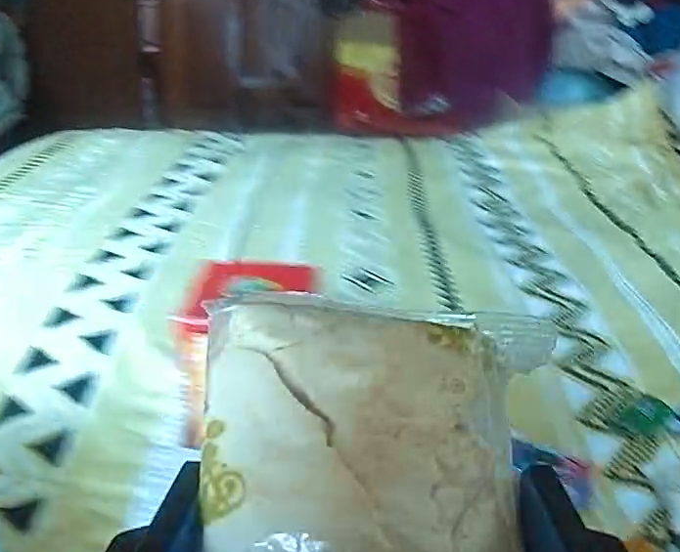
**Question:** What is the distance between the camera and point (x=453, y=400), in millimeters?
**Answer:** Approximately 109 millimeters.

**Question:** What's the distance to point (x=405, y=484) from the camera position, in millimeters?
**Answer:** Approximately 97 millimeters.

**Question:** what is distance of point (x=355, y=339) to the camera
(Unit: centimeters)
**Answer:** Approximately 11.4 centimeters.

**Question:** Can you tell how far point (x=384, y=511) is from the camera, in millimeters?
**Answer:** Approximately 93 millimeters.

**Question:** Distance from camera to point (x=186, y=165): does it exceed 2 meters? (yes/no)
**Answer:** No.

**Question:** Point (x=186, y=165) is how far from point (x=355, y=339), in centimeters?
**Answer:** Approximately 98.5 centimeters.

